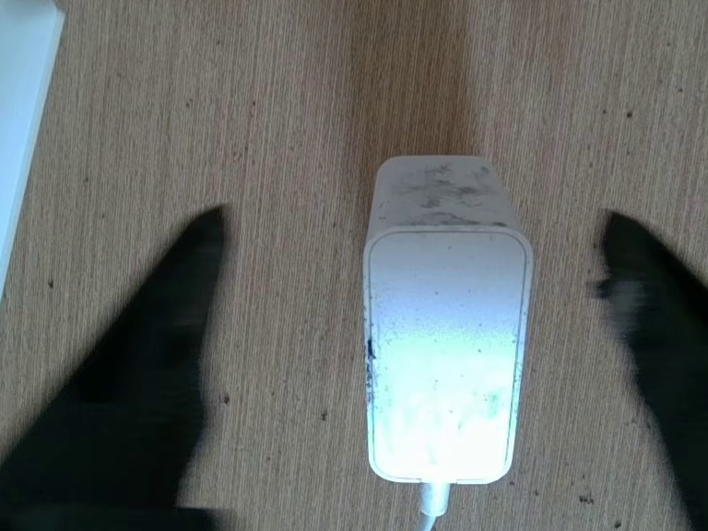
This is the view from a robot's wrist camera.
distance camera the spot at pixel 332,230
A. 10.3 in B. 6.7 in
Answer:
B. 6.7 in
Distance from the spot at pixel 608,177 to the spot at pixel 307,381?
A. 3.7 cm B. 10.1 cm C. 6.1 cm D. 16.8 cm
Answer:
B. 10.1 cm
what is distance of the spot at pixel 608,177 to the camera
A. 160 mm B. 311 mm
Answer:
A. 160 mm
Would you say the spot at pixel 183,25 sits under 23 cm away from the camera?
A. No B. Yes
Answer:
B. Yes
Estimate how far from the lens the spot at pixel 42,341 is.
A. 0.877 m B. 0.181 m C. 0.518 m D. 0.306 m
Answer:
B. 0.181 m
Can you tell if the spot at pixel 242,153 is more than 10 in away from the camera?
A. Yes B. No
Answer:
B. No
